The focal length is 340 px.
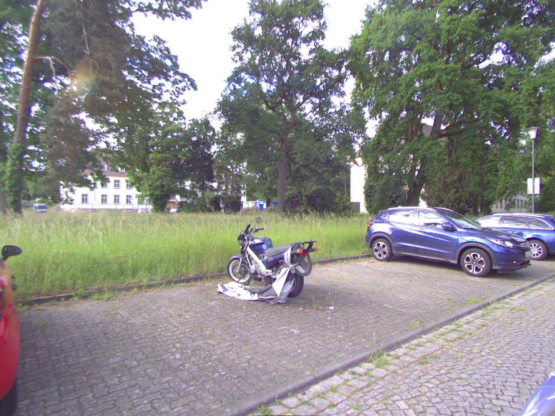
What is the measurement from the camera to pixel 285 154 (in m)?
27.4

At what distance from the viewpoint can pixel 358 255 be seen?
10.4 m

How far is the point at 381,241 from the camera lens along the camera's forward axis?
10.1 metres

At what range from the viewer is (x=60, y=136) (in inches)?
696

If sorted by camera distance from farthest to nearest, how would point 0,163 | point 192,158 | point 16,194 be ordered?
point 192,158
point 0,163
point 16,194

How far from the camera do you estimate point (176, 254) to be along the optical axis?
7.67 m

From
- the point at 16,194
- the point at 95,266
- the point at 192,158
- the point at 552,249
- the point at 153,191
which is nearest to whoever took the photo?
the point at 95,266

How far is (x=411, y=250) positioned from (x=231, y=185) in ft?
133

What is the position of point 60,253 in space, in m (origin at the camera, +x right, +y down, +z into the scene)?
(-4.07, 0.83, 6.57)

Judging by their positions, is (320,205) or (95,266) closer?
(95,266)

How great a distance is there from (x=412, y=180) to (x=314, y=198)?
33.4 ft

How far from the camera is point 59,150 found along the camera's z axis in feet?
60.0

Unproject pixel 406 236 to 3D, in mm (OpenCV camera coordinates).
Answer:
(3584, 755, 9467)

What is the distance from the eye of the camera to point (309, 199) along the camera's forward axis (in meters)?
35.4

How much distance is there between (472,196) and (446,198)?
3.04m

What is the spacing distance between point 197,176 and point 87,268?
4339 centimetres

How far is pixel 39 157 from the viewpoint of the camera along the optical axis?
71.9 ft

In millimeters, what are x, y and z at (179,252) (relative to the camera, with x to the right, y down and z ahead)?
(-2195, 973, 7828)

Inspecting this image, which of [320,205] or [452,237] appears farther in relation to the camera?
[320,205]

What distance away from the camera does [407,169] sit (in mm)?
27090

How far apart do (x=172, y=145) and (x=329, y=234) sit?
1664 inches

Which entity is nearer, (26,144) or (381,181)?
(26,144)

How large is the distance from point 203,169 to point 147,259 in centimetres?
4370
